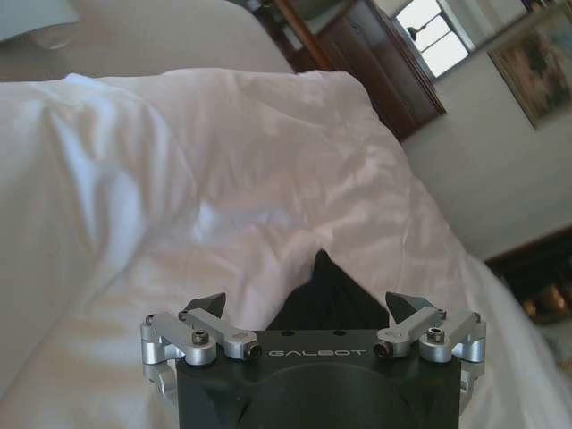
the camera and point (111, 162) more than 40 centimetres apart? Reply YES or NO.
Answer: NO
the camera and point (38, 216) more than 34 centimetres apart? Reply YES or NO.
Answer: NO
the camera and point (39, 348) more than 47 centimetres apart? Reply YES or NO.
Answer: NO
